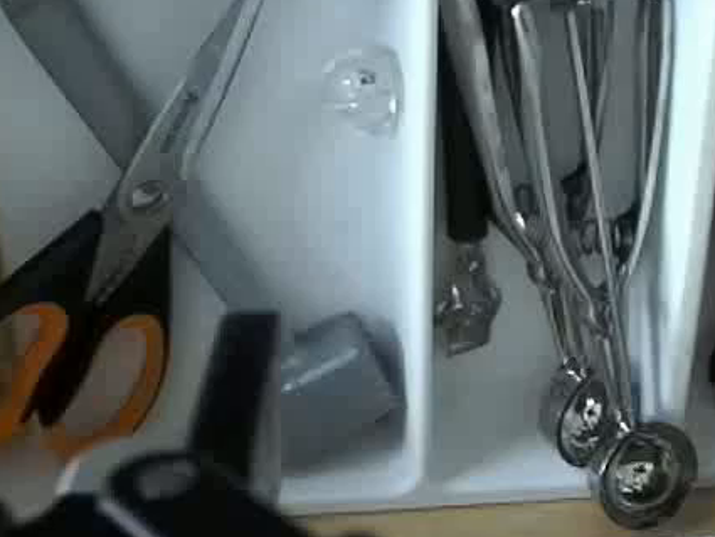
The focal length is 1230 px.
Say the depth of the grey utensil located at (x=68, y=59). 0.414 m.
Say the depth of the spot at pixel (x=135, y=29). 0.416 m.
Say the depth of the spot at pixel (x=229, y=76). 0.409 m.
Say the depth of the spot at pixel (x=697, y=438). 0.504 m.
